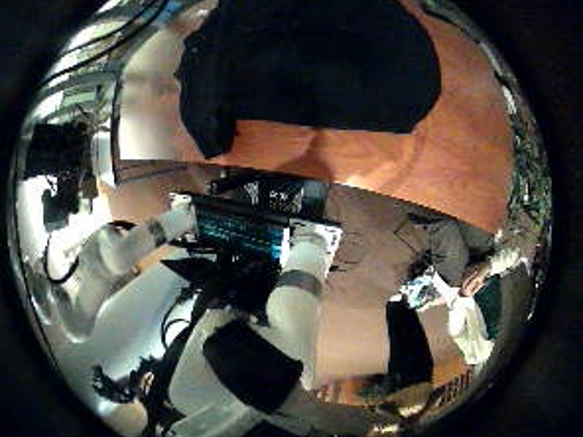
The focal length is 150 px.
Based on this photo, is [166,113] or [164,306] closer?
[166,113]

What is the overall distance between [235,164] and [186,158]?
0.554ft

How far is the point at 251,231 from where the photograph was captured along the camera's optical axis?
1.405 feet

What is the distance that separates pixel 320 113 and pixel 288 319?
0.32 m

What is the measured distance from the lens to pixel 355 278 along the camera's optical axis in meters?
1.24

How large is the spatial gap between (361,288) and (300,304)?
1.35 meters

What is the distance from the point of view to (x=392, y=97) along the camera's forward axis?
0.16 meters

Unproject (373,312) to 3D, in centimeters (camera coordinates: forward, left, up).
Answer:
(134.3, -89.2, -100.7)

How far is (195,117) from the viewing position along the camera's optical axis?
0.25m

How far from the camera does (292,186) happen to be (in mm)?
555

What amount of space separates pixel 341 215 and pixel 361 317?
1.28 metres

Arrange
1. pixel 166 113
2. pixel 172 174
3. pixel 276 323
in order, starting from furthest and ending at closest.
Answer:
pixel 172 174, pixel 166 113, pixel 276 323

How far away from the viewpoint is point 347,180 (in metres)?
0.26

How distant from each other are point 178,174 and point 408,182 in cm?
184.0

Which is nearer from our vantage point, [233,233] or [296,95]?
[296,95]

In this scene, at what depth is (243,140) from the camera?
0.27 metres

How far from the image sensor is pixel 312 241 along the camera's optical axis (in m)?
0.36

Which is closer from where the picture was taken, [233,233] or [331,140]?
[331,140]

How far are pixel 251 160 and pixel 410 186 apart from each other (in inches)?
12.35

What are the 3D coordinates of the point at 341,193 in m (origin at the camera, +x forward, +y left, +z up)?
(0.985, -0.344, 0.164)

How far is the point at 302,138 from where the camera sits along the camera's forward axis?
246 millimetres

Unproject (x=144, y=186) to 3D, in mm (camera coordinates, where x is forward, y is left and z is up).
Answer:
(1617, 2262, 480)

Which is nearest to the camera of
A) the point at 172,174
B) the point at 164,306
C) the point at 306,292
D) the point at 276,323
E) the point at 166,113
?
the point at 276,323
